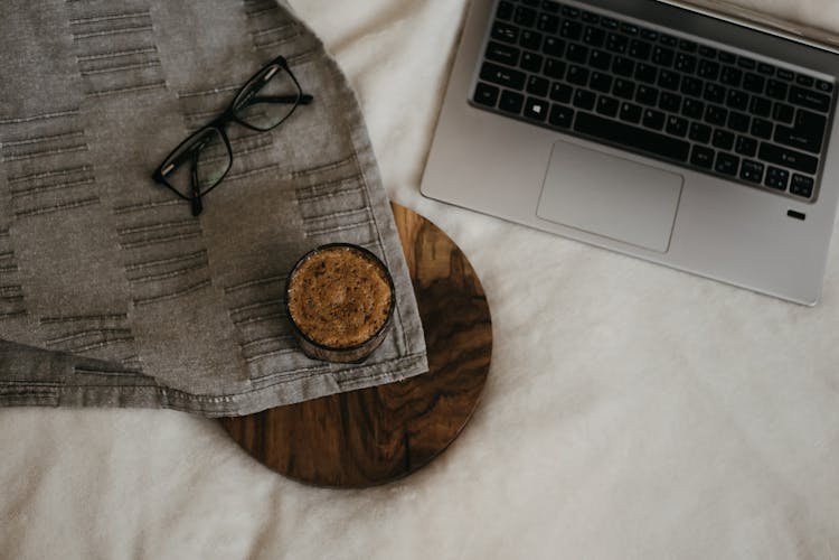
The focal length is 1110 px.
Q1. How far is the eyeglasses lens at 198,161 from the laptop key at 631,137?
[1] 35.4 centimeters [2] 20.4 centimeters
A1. 1

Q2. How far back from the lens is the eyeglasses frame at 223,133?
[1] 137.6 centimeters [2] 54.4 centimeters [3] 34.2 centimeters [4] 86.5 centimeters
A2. 4

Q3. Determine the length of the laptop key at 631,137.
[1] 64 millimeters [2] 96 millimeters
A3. 2

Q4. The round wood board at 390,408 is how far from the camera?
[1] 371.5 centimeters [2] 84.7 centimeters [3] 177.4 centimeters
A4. 2

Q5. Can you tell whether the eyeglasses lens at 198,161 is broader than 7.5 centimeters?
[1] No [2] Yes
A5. 1

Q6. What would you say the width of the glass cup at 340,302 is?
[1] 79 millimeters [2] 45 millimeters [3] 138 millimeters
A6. 1

